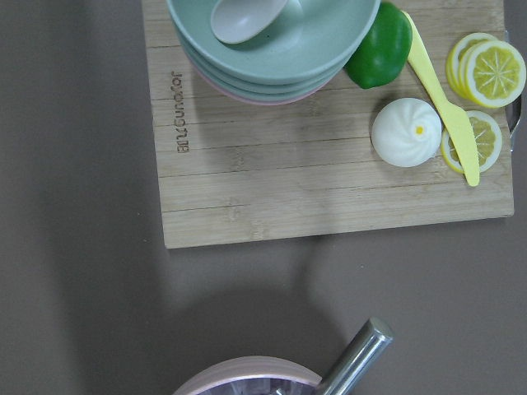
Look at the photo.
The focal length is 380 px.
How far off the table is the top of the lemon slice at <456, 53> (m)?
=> Its top is 0.02 meters up.
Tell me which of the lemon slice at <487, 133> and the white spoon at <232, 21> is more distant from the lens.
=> I'd go with the lemon slice.
